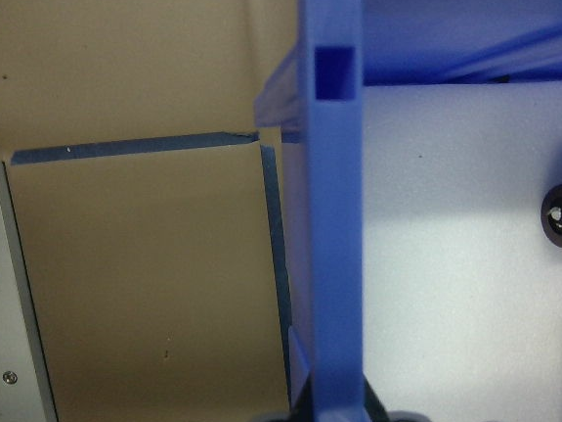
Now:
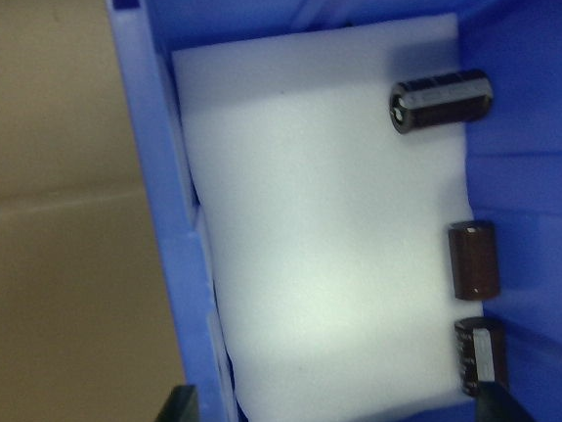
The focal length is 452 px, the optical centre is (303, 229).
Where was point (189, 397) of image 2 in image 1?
on the gripper
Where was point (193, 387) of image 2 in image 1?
on the gripper
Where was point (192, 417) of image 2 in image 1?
on the gripper
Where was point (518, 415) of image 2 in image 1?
on the gripper
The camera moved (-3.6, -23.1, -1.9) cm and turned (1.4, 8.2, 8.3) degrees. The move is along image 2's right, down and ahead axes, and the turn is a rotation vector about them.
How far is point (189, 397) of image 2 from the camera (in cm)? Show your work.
Same point in image 1: it moves with the camera, so can't triangulate
Depth ≈ 13.6 cm
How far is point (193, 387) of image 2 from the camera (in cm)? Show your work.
Same point in image 1: it moves with the camera, so can't triangulate
Depth ≈ 14.1 cm
